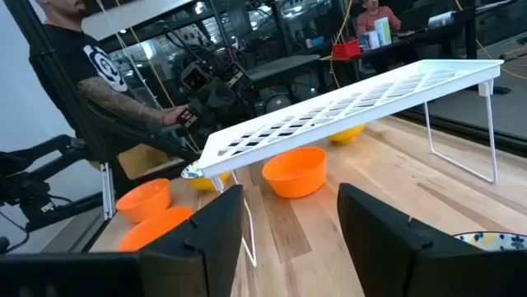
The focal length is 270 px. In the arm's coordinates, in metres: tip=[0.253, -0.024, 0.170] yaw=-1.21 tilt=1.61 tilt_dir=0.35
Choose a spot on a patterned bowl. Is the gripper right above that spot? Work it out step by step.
Patterned bowl: at (492, 242)
Going straight down, the gripper lands: below the picture
Offset right in the picture: about 0.132 m
Offset up in the picture: about 0.082 m
Picture right, in the arm's axes = (cos(yaw), sin(yaw)) = (cos(-1.21), sin(-1.21)) = (0.353, -0.936)
Picture up, in the arm's axes = (-sin(yaw), cos(yaw)) = (0.936, 0.353)
Move = offset right * picture right + offset up * picture up = 0.132 * (0.353, -0.936) + 0.082 * (0.936, 0.353) = (0.123, -0.095) m
Target = tip + move = (0.253, -0.024) + (0.123, -0.095) = (0.376, -0.119) m
Distance to move = sqrt(0.123^2 + (-0.095)^2) = 0.155 m
Lined up (within 0.02 m)? 0.155 >= 0.02, so no
